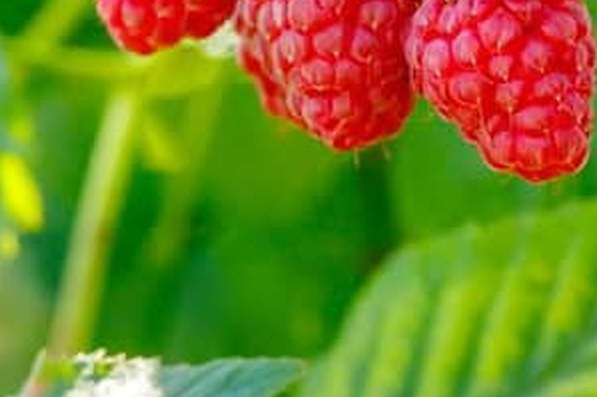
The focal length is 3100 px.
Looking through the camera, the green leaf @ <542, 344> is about 13.4 in away.
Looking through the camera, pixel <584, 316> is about 13.4 in away.
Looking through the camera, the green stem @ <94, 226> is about 15.6 in away.
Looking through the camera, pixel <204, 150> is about 16.7 in away.
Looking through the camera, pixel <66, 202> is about 17.6 in away.
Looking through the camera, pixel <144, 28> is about 11.6 in away.
